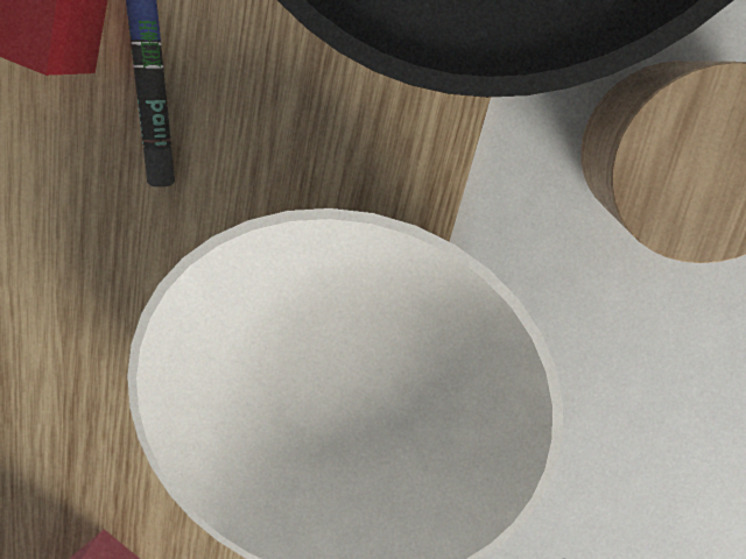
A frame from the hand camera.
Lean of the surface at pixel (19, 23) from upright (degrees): 90
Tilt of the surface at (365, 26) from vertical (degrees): 26
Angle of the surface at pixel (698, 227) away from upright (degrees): 90
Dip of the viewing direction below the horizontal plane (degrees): 68
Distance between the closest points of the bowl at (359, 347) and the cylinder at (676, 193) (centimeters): 3.3
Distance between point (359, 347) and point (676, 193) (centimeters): 11.4
